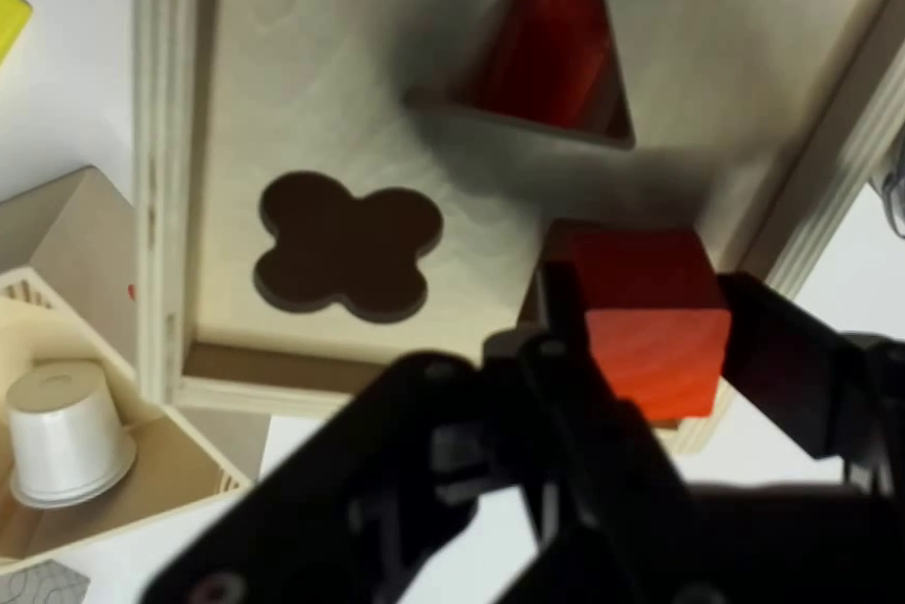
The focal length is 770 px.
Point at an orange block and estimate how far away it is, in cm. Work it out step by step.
Pixel: (655, 311)
Edge pixels: (640, 231), (677, 417)
Size in pixels = √((677 - 640)² + (417 - 231)²) = 190 px
Real size ≈ 4.0 cm
Depth = focal length × real size / size in pixels = 770 × 4.0 / 190 = 16.2 cm
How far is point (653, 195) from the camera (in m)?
0.169
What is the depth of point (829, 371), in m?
0.122
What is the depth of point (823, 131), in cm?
16.1
